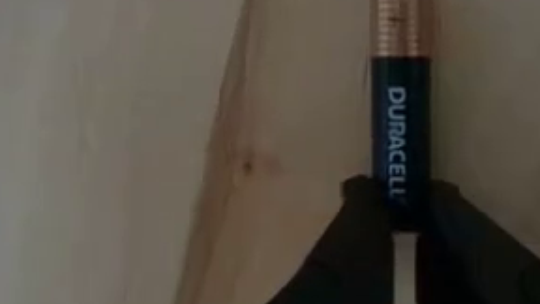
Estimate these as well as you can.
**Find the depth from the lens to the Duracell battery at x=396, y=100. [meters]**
0.100 m

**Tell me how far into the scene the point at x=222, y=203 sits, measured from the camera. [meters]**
0.124 m

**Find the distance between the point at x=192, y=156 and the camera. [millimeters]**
125 mm

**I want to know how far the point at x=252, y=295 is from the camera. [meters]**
0.124 m

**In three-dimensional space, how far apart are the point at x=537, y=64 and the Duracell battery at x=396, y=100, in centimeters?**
2.4 cm

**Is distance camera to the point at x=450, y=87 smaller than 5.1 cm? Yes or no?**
no

